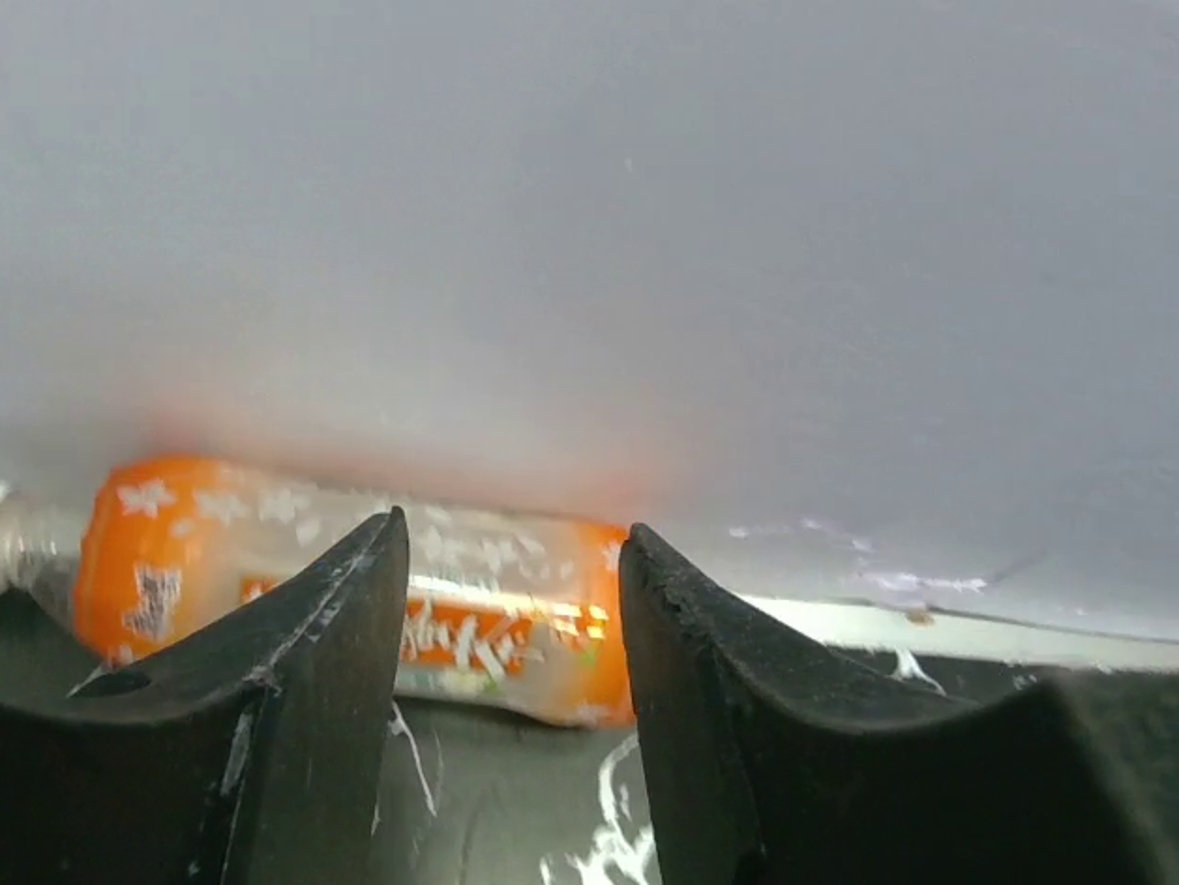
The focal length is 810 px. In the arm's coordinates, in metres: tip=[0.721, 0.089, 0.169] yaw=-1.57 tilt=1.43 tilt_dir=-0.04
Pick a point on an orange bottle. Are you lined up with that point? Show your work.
Orange bottle: at (512, 614)
Where the gripper would land if lowered straight down: (422, 682)
Gap right in the image ≈ 0.022 m
Gap up in the image ≈ 0.016 m
Image right, in the arm's axes = (cos(yaw), sin(yaw)) = (cos(-1.57), sin(-1.57)) = (0.001, -1.000)
Image up, in the arm's axes = (-sin(yaw), cos(yaw)) = (1.000, 0.001)
Move = gap right · image right + gap up · image up = 0.022 · (0.001, -1.000) + 0.016 · (1.000, 0.001) = (0.016, -0.022) m
New position = tip + move = (0.721, 0.089) + (0.016, -0.022) = (0.737, 0.067) m
Distance to move = √(0.016² + (-0.022)²) = 0.027 m
Lined up (within 0.02 m)? 0.027 ≥ 0.02, so no
